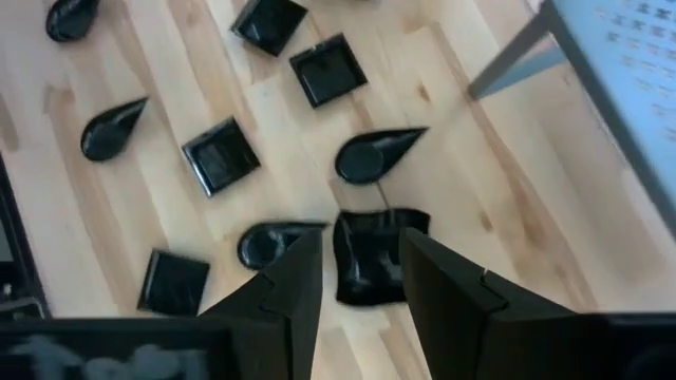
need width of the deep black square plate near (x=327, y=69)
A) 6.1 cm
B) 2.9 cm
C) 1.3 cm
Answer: A
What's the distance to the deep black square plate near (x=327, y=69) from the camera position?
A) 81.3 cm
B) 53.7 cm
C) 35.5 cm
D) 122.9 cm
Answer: C
